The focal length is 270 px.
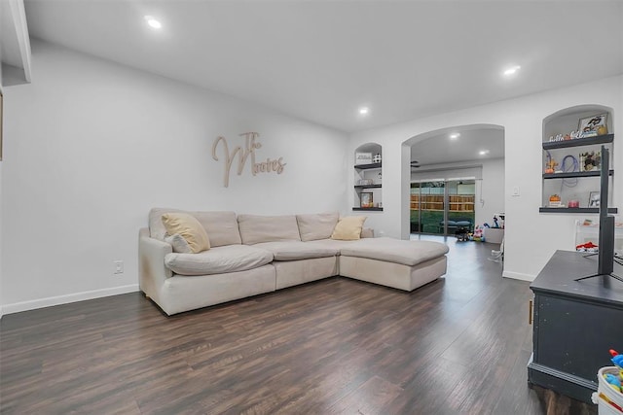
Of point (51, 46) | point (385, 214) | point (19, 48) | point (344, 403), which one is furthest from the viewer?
point (385, 214)

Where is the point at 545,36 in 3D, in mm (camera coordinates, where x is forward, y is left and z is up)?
(2428, -2068, 1514)

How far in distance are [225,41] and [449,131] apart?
12.4 feet

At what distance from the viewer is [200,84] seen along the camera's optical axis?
3516 millimetres

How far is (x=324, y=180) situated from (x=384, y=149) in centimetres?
128

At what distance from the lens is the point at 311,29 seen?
239 centimetres

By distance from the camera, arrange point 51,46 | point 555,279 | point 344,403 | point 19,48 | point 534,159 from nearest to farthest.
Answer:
point 344,403 < point 555,279 < point 19,48 < point 51,46 < point 534,159

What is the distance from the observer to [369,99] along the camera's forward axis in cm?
398

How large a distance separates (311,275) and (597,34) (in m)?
3.61

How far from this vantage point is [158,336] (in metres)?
2.04

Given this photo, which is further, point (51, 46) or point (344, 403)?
point (51, 46)

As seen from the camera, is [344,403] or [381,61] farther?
[381,61]

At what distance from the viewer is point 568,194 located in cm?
375

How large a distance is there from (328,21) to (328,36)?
0.65 ft

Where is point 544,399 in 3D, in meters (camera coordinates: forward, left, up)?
(1.39, -1.18, -0.98)

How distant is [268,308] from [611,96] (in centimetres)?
452

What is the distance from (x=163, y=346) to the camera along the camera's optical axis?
6.22 feet

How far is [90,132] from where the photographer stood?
2811mm

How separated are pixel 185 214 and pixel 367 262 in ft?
7.36

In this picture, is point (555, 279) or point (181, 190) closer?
point (555, 279)

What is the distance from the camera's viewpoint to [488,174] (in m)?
8.48

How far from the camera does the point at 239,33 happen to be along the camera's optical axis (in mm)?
2453

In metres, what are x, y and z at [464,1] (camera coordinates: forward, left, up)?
(2.03, -1.13, 1.52)
